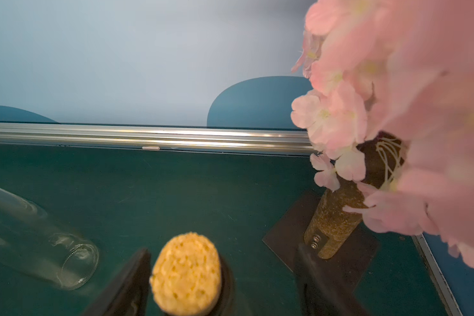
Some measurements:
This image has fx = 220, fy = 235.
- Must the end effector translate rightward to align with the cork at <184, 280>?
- no
